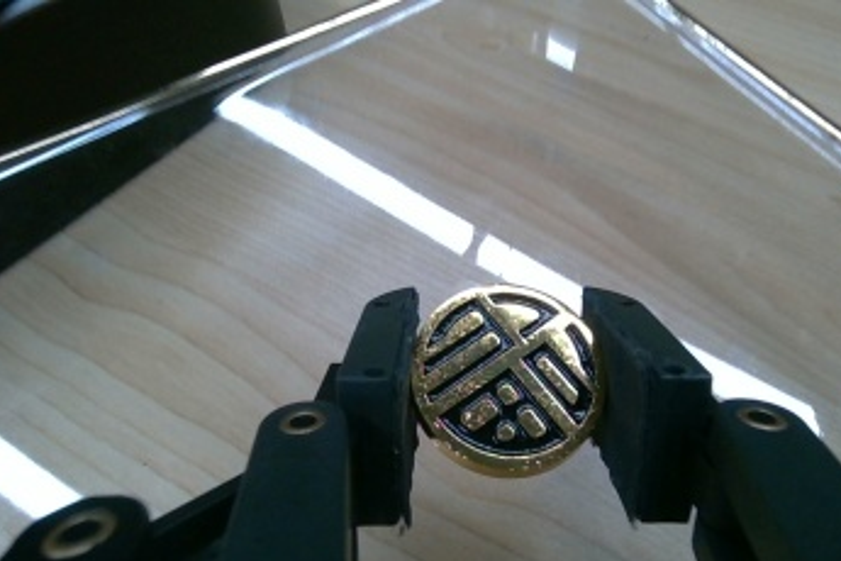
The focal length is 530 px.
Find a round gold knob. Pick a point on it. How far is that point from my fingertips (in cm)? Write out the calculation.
Where the fingertips would meet: pixel (496, 323), depth ≈ 11.2 cm
Round gold knob: pixel (508, 393), depth ≈ 8.8 cm
Forward = object depth - fingertip depth = 8.8 - 11.2 = -2.4 cm
Right of the fingertips ≈ 0.0 cm
Down from the fingertips ≈ 1.0 cm
Straight-line distance = √(forward² + right² + down²) = √((-2.4)² + 0.0² + 1.0²) = 2.6 cm
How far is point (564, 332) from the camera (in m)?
0.093
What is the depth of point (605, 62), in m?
0.244
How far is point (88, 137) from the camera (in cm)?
17.3
